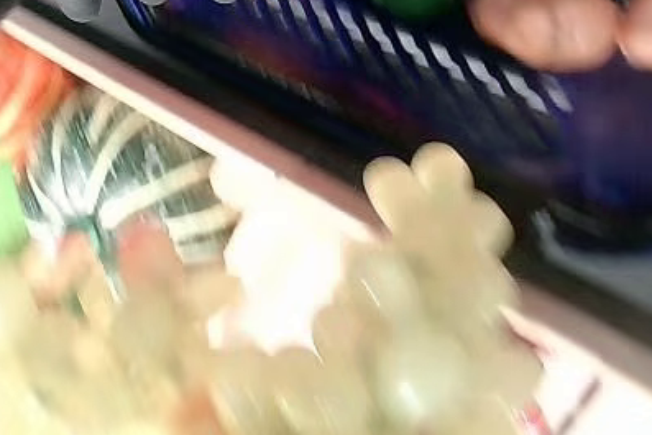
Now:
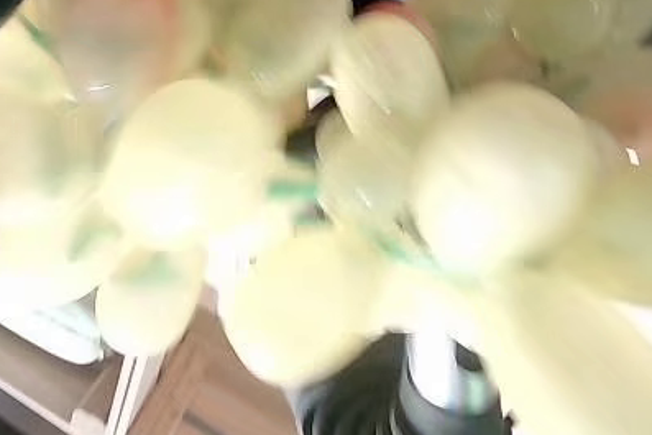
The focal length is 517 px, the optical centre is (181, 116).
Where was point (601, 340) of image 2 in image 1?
out of view
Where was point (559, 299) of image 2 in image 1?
out of view
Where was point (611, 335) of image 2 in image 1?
out of view
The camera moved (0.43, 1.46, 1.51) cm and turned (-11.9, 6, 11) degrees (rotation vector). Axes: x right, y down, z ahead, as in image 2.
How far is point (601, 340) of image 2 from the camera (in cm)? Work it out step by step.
Same point in image 1: out of view, so can't triangulate
Depth by eye ≈ 8.8 cm
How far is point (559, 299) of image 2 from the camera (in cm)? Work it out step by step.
Same point in image 1: out of view, so can't triangulate
Depth by eye ≈ 9.0 cm
